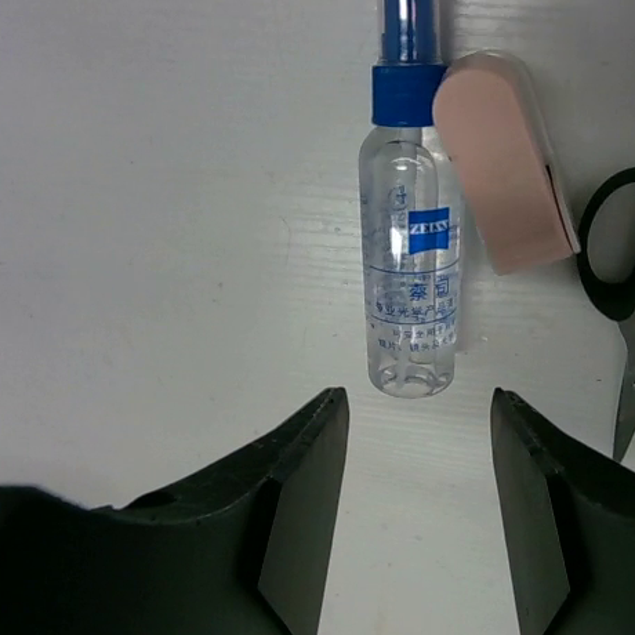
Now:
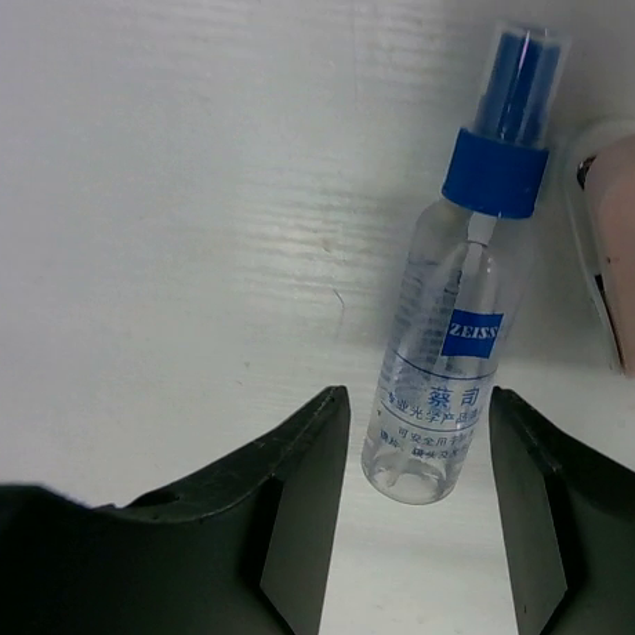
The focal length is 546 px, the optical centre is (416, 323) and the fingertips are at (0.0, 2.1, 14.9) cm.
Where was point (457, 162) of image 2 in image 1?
[377, 93]
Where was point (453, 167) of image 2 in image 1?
[375, 98]
